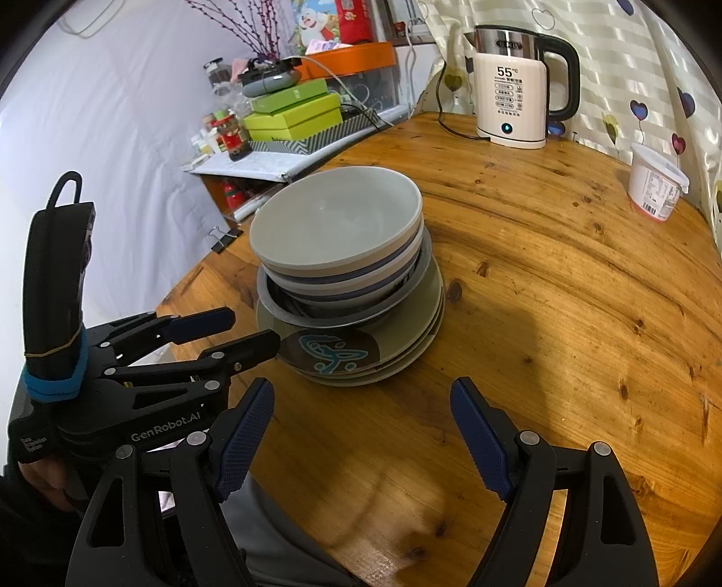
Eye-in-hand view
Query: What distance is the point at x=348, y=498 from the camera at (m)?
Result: 0.150 m
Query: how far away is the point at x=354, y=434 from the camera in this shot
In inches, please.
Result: 7.0 in
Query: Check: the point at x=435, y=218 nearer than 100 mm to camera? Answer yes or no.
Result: No
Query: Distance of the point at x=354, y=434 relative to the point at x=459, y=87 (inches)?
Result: 31.1 in
